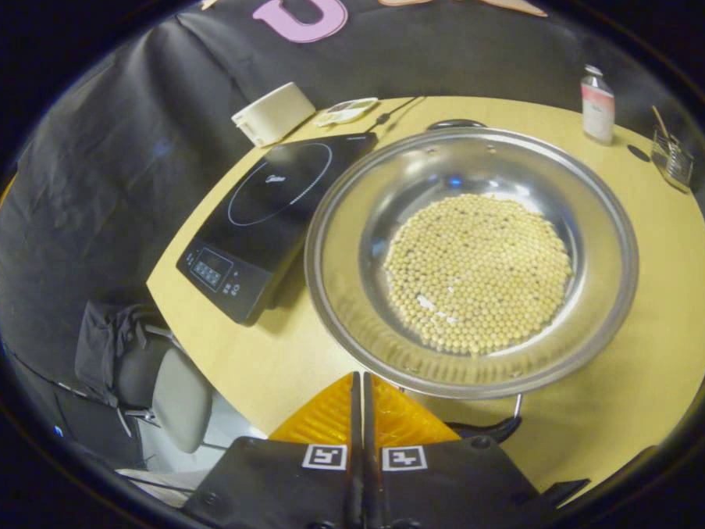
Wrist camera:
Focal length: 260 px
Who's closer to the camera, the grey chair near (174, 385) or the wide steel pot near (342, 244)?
the wide steel pot
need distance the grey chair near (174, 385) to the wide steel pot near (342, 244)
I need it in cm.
about 104.8 cm
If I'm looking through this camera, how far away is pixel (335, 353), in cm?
about 23.8 cm
